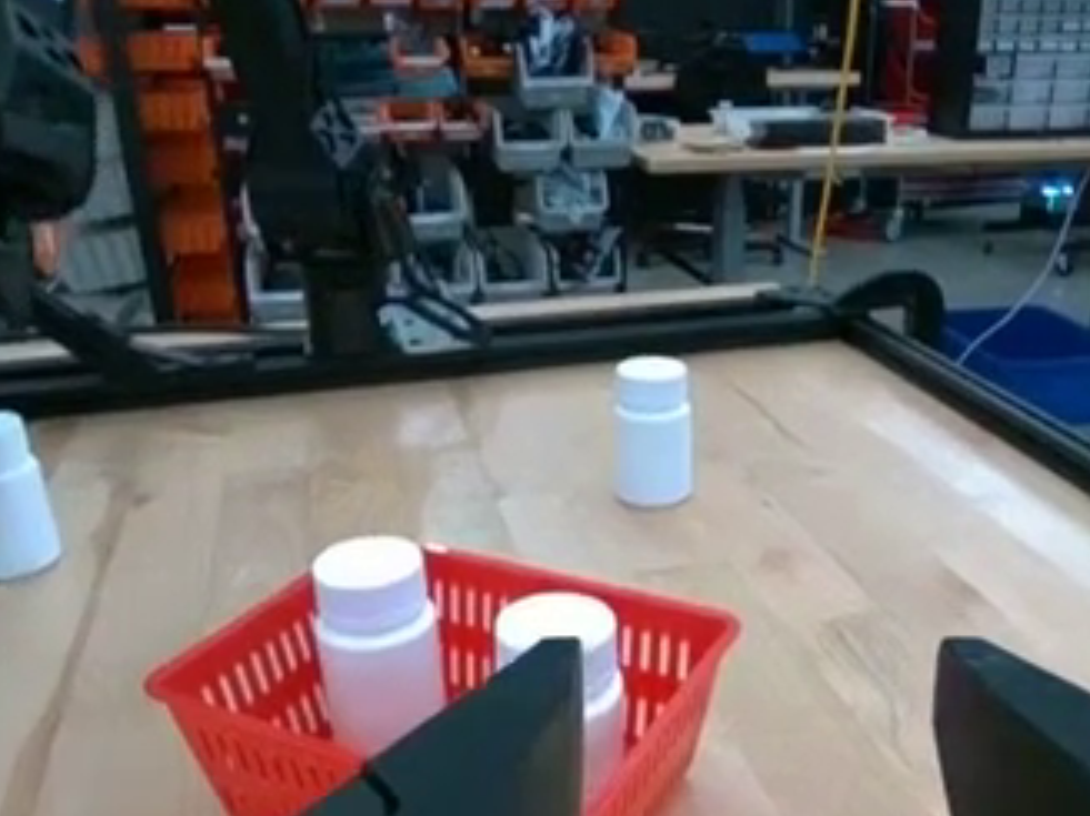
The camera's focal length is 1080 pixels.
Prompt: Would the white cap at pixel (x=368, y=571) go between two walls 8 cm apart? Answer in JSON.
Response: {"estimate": true}

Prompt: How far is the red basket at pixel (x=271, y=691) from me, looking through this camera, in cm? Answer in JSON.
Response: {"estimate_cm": 35.4}

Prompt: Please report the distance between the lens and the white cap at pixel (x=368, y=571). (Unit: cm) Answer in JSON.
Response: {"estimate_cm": 34.4}

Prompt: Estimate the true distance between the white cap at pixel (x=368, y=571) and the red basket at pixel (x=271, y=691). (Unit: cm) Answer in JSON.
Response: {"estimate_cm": 5.4}

